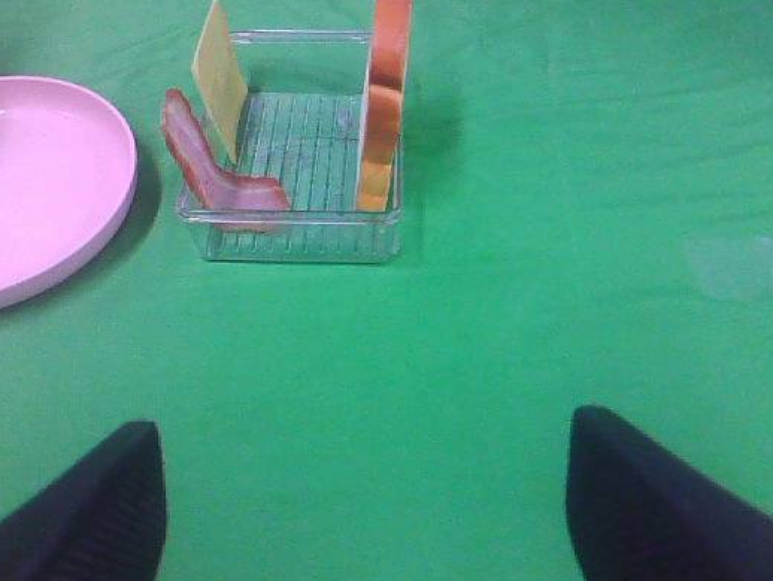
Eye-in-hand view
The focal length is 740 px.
Question: How far across, left or right, is the bacon at (218, 187) from the jaws? Use cm. Use signs: + is right.
Answer: -8.3

Question: How far should I advance the hand so its fingertips are level with the bacon at (218, 187)? Use cm.
Answer: 37.8

